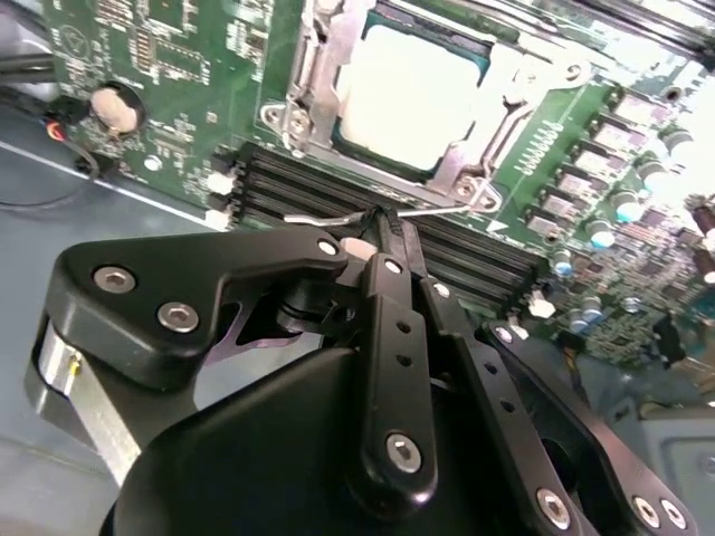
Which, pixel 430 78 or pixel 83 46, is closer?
pixel 430 78

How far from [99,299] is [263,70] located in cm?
12.6

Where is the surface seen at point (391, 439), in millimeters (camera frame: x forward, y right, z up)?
(66, 5, -26)

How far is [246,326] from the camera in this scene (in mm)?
108

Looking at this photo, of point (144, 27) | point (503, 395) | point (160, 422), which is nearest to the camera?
point (160, 422)

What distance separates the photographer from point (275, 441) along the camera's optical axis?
65 millimetres

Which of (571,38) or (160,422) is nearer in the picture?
(160,422)

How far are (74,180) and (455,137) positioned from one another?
181mm

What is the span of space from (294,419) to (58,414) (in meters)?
0.045

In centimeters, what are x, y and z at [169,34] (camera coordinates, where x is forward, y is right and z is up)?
(16.6, -7.1, 8.7)

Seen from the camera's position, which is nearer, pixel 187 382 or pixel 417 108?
pixel 187 382

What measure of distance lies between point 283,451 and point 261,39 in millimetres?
146

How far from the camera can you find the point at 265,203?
8.09 inches

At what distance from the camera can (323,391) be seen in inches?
3.08

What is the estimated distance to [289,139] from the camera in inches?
7.03

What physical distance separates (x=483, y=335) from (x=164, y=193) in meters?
0.173

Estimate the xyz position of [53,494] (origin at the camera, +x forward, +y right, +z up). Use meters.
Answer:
(0.130, -0.090, -0.069)

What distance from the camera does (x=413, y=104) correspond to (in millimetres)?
154

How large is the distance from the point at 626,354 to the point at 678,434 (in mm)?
60

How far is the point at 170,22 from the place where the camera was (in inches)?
6.40

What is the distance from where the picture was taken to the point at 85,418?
7.2cm

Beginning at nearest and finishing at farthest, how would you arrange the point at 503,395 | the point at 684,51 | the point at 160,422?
the point at 160,422 < the point at 503,395 < the point at 684,51

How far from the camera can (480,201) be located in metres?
0.183
